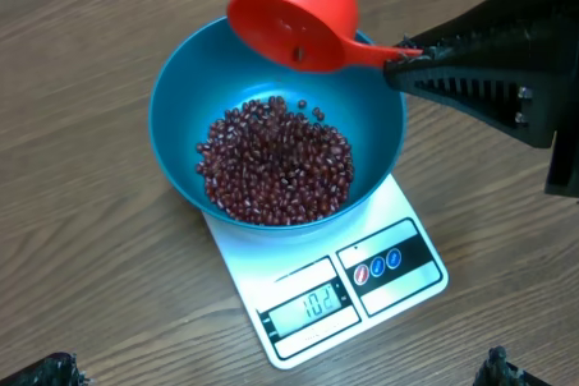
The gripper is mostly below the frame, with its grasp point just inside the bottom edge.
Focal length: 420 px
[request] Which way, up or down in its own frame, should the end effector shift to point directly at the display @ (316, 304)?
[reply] down
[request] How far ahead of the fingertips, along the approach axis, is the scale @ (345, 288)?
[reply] 19.5 cm
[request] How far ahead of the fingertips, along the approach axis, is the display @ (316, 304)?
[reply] 18.7 cm
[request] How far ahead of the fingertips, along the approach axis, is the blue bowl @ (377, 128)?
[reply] 23.6 cm
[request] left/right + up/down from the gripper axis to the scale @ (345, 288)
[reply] right: 4.8 cm and down: 10.7 cm
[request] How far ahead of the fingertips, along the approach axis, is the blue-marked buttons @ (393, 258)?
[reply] 21.1 cm
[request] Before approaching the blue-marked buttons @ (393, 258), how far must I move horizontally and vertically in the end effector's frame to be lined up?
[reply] right: 8.6 cm and down: 9.0 cm
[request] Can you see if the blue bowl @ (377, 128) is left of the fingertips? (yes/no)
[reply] no
